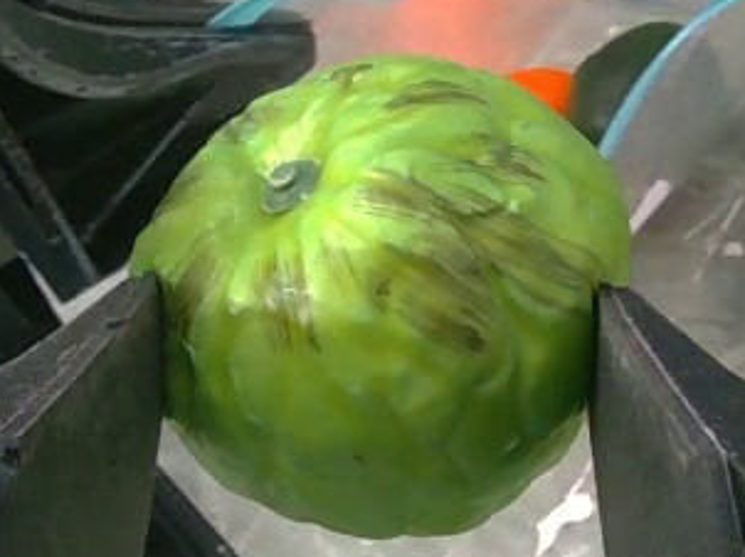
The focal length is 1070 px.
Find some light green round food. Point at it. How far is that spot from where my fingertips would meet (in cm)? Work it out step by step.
Where the fingertips would meet: at (389, 309), depth ≈ 14.9 cm
Light green round food: at (383, 292), depth ≈ 12.8 cm
Ahead = object depth - fingertip depth = 12.8 - 14.9 = -2.1 cm
Right of the fingertips ≈ 0.0 cm
Down from the fingertips ≈ -0.5 cm
Total distance = √(ahead² + right² + down²) = √((-2.1)² + 0.0² + (-0.5)²) = 2.2 cm
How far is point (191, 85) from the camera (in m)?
0.235
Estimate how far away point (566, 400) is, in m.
0.137
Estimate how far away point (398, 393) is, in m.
0.128
